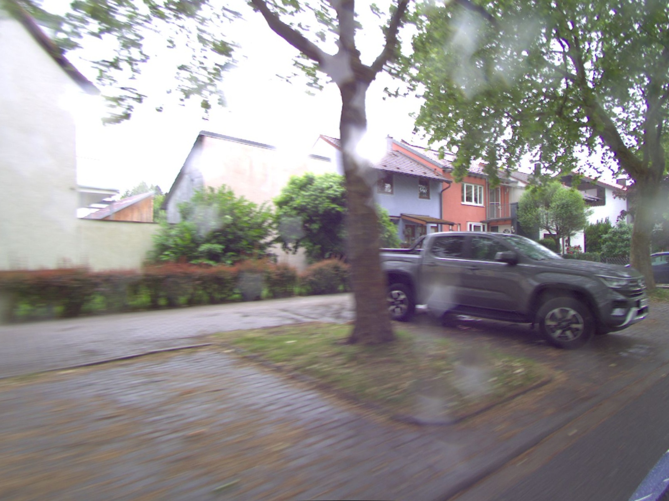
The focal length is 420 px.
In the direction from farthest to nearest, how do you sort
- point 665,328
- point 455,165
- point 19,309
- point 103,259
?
point 103,259 > point 455,165 > point 19,309 > point 665,328

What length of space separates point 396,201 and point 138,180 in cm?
5144

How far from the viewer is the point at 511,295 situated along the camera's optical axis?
22.5 ft

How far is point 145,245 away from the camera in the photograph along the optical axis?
52.4 ft

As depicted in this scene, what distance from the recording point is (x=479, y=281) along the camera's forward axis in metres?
7.29

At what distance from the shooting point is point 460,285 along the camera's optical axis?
299 inches

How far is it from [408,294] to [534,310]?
2.52 metres

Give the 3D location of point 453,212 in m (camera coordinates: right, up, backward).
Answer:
(7.98, 2.47, -27.60)

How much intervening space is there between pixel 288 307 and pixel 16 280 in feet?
17.8

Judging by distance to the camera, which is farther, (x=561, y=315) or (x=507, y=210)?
(x=507, y=210)

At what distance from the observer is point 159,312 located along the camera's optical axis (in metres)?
9.16

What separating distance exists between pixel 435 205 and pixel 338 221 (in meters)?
12.1

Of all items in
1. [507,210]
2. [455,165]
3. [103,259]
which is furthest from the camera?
[507,210]

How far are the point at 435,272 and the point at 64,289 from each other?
7.48 metres

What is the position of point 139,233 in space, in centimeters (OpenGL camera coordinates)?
(-729, 62, -1581)

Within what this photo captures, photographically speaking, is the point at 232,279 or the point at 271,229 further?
the point at 271,229

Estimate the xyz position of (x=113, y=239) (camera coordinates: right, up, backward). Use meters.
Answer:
(-7.94, 0.41, -15.24)

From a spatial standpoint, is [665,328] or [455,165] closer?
[665,328]

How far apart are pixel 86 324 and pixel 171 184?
1306cm

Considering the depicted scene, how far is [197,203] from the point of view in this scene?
627 inches

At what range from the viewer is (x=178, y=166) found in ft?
62.4

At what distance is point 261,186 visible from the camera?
19.5 metres

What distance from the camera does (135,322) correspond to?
8012 millimetres
